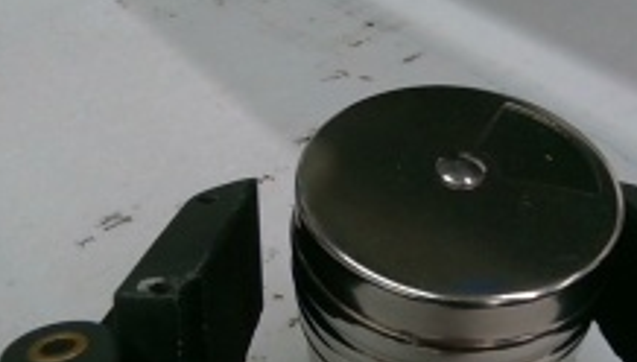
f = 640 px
Depth to pixel 460,334, please. (Unit: inches)
Answer:
2.3 inches
Depth of pixel 156,100 from the viewer (inches)?
Answer:
9.2 inches
Depth to pixel 54,340, please. (Unit: inches)
Answer:
2.7 inches
From the camera, how far is pixel 4,337 (inches)?
Answer:
6.3 inches
